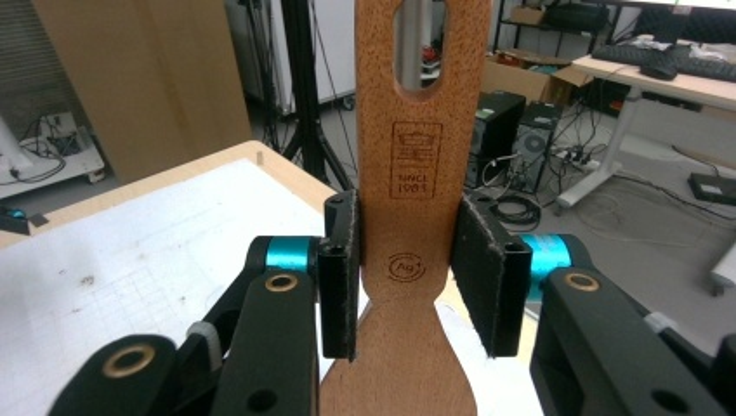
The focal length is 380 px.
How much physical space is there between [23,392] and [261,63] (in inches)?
49.80

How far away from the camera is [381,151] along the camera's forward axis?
86mm

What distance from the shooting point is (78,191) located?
6.342ft

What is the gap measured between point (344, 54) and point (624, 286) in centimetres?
209.0

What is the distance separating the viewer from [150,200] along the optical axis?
2.305ft

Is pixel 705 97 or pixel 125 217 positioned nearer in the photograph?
pixel 125 217

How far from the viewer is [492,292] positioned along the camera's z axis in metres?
0.075

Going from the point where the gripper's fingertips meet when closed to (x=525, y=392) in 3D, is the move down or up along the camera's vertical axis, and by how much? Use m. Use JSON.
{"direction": "down", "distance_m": 0.189}

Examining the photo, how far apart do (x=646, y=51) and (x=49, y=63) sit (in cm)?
298.2

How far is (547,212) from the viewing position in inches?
67.04

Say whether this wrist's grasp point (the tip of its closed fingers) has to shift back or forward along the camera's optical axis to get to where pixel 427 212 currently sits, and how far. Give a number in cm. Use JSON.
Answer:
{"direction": "back", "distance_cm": 2.0}

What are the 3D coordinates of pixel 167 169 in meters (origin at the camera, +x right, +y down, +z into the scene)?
(-1.106, -0.212, 2.076)

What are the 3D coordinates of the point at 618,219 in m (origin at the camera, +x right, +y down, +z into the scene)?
(1.103, 0.053, 1.647)

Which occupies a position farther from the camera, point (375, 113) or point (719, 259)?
point (719, 259)

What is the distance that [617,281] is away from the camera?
136.4 centimetres

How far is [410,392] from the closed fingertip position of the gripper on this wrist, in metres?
0.049

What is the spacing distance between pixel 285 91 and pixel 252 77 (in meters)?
0.422

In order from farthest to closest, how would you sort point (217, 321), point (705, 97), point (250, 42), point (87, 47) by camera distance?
point (250, 42) > point (87, 47) > point (705, 97) > point (217, 321)

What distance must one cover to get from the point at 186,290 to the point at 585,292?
1.798 feet

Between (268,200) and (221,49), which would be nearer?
(268,200)

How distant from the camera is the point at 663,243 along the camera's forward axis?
1.521 metres

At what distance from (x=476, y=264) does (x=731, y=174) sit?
2.549 meters

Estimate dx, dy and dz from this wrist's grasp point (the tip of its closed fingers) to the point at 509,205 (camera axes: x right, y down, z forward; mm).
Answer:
(644, -15, 1624)

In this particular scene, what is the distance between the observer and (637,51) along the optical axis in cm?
136.7

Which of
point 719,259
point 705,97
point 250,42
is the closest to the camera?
point 705,97

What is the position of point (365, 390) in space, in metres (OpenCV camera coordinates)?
(-0.001, 0.054, 0.111)

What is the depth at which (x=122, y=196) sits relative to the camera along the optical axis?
726 mm
